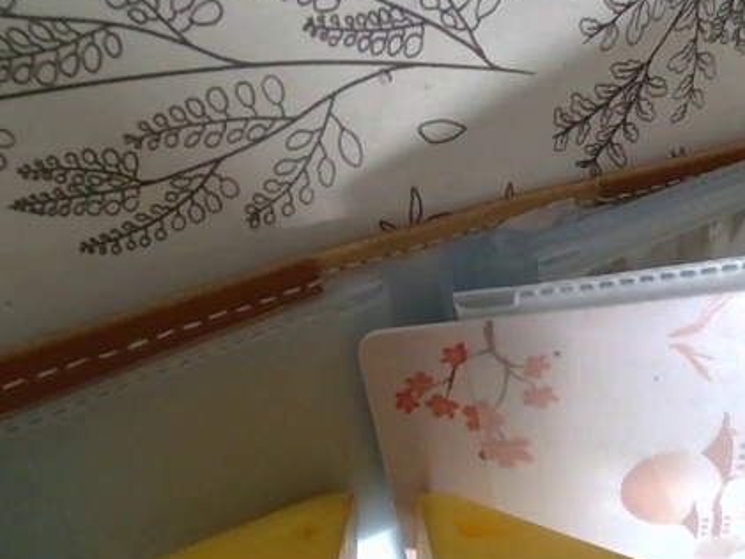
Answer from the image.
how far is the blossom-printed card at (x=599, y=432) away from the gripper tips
3.1 centimeters.
